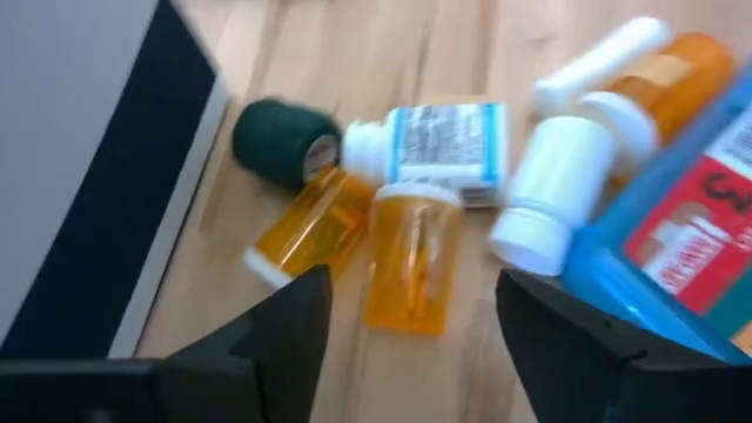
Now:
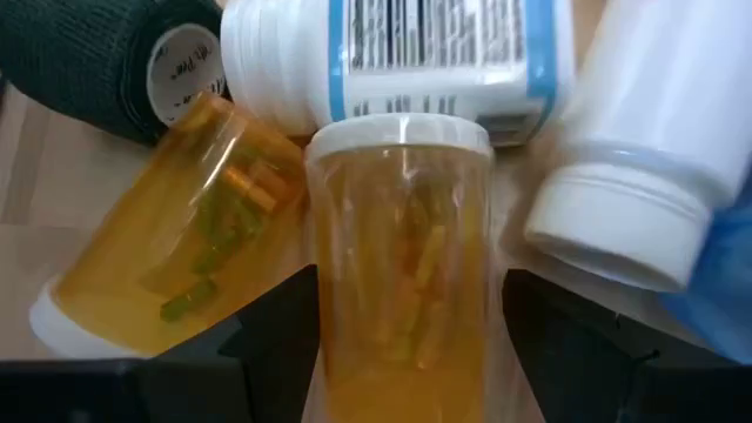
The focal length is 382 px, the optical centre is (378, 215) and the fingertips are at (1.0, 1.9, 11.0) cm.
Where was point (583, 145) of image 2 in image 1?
[512, 199]
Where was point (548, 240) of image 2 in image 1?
[493, 243]
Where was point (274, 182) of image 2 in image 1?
[355, 214]
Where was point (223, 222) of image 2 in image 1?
[326, 233]
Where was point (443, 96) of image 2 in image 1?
[444, 178]
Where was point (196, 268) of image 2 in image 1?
[309, 257]
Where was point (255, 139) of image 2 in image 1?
[350, 191]
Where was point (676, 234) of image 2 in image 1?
[552, 240]
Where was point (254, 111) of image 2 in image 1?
[352, 178]
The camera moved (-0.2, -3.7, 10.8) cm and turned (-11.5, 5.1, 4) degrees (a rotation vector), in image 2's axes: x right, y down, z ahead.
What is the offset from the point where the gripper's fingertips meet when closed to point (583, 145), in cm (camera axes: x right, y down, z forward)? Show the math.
Match in image 1: (512, 199)
Lens distortion: small
Without the rotation = (512, 199) rotated by (11.5, -5.1, -4) degrees = (474, 114)
Parallax in x = 474 - 583 = -109 px
Pixels from centre = 474 - 378 = 96 px
Depth = (focal length × move right - pixels from centre × move ahead) / parallax = (382 × (-0.2) - 96 × 10.8) / (-109) = (-76.4 - 1036.8) / (-109) = -1113.2 / (-109) = 10.2 cm
Right of the camera = (x - centre x) × depth / focal length = (583 - 378) × 10.2 / 382 = 5.5 cm
Down from the camera = (y - centre y) × depth / focal length = (145 - 215) × 10.2 / 382 = -1.9 cm
From the fingertips = (right, down, depth) - fingertips = (5.5, -1.9, 10.2) - (1.0, 1.9, 11.0) = (4.5, -3.8, -0.8) cm
Between the fingers? no
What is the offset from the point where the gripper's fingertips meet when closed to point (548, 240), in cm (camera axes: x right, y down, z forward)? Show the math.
Match in image 1: (493, 243)
Lens distortion: small
Without the rotation = (493, 243) rotated by (11.5, -5.1, -4) degrees = (456, 159)
Parallax in x = 456 - 548 = -92 px
Pixels from centre = 456 - 378 = 78 px
Depth = (focal length × move right - pixels from centre × move ahead) / parallax = (382 × (-0.2) - 78 × 10.8) / (-92) = (-76.4 - 842.4) / (-92) = -918.8 / (-92) = 10.0 cm
Right of the camera = (x - centre x) × depth / focal length = (548 - 378) × 10.0 / 382 = 4.5 cm
Down from the camera = (y - centre y) × depth / focal length = (240 - 215) × 10.0 / 382 = 0.7 cm
From the fingertips = (right, down, depth) - fingertips = (4.5, 0.7, 10.0) - (1.0, 1.9, 11.0) = (3.5, -1.2, -1.0) cm
Between the fingers? maybe
